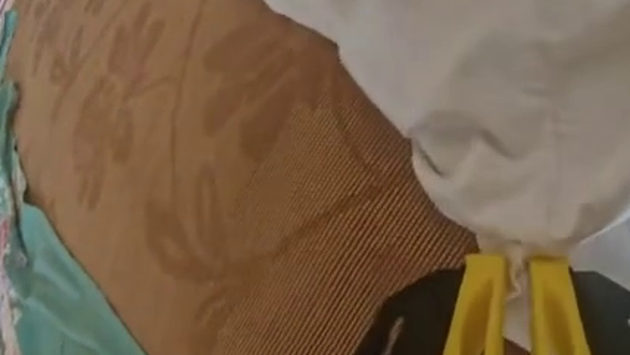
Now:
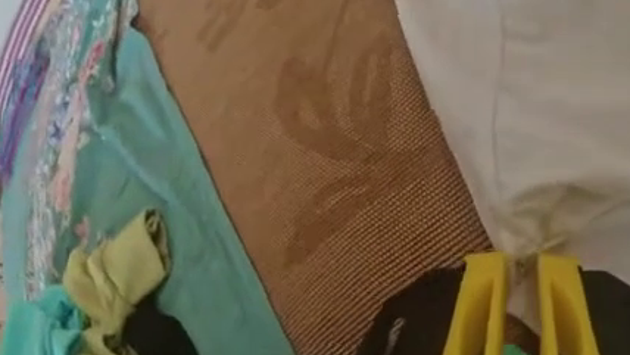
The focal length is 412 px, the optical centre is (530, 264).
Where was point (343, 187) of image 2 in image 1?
[211, 304]
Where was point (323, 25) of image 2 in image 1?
[163, 167]
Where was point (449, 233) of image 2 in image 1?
[293, 321]
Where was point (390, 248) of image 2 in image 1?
[255, 343]
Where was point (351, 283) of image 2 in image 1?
out of view
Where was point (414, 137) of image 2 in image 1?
[246, 247]
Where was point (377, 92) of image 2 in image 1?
[213, 216]
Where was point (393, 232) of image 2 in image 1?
[253, 329]
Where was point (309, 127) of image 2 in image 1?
[176, 260]
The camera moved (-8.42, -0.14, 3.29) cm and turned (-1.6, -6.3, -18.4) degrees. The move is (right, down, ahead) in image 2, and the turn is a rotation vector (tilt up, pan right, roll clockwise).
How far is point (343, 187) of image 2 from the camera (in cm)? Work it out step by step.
Match in image 1: (211, 304)
Lens distortion: too large to triangulate
Estimated depth ≈ 23.7 cm
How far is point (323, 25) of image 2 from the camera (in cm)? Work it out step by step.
Match in image 1: (163, 167)
Lens distortion: too large to triangulate
Estimated depth ≈ 26.0 cm
